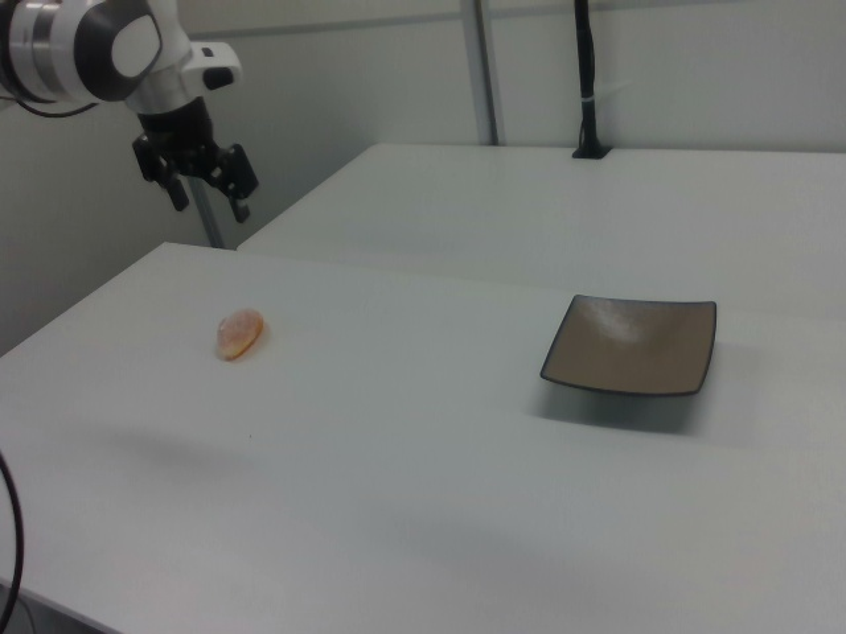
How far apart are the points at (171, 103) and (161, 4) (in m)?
0.10
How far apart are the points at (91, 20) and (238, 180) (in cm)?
25.5
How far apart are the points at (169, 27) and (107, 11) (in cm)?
9.4
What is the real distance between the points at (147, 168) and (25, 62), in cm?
25.5
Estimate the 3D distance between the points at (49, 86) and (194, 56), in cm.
17.2
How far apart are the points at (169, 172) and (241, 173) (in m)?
0.10
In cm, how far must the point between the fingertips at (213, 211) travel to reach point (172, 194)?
5.4
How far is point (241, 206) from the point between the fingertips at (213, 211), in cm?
5.9
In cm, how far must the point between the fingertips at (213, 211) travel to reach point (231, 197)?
6.7
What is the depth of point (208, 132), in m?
0.93
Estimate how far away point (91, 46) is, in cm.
72.9
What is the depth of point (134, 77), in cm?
77.0
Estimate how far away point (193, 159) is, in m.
0.95
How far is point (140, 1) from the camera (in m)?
0.78
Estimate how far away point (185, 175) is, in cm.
97.6
